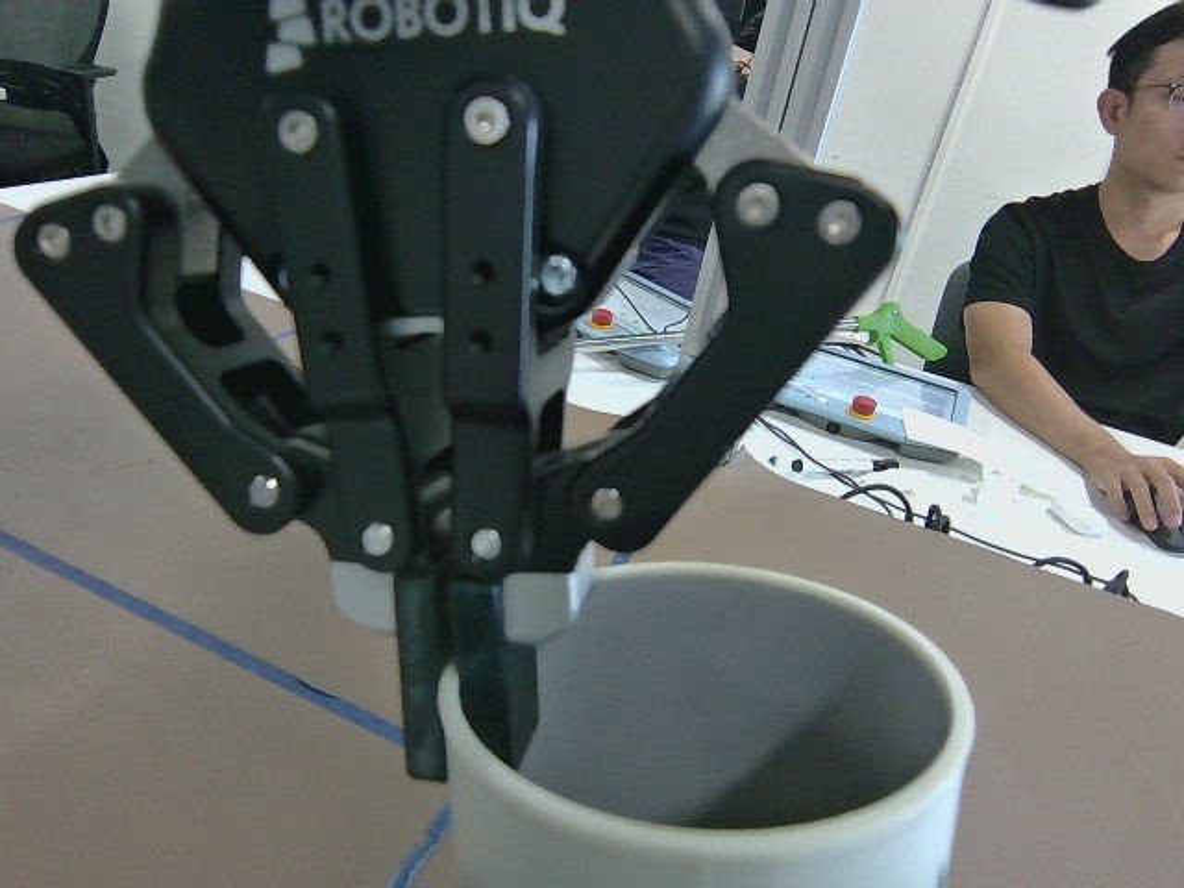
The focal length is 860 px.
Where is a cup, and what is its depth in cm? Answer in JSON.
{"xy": [750, 729], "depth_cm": 18.9}
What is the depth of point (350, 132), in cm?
12.1
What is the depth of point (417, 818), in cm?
38.9
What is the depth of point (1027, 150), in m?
2.20
